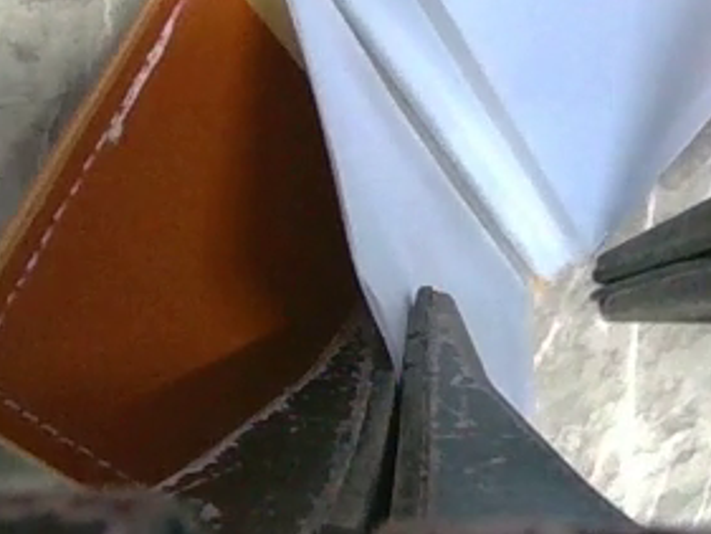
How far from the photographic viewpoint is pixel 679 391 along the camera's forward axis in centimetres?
26.0

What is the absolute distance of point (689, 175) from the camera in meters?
0.229

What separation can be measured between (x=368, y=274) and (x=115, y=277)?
0.111ft

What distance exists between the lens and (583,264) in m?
0.218

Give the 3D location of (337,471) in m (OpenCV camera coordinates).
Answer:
(-0.001, 0.016, 0.086)

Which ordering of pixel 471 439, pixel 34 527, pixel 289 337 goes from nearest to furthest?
pixel 34 527, pixel 471 439, pixel 289 337

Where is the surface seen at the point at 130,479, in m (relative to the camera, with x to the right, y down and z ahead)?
(-0.031, 0.030, 0.161)

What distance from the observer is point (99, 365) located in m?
0.153

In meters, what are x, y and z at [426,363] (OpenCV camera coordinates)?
(0.007, 0.010, 0.112)

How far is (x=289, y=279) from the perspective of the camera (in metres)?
0.166

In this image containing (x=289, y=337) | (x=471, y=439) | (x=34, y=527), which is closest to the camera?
(x=34, y=527)

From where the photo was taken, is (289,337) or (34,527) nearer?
(34,527)

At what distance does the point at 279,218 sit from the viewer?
0.161 m

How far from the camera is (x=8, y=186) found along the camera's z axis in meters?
0.141

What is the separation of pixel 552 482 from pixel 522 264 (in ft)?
0.371

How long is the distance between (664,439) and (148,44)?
17.3 cm

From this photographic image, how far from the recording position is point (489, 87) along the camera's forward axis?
170 mm

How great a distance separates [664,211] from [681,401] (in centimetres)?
5.7

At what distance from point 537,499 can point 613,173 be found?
4.93 inches

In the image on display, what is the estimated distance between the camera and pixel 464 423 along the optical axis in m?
0.095

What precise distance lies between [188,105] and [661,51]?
0.091 meters

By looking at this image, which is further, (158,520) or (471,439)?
(471,439)

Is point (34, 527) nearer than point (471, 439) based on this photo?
Yes
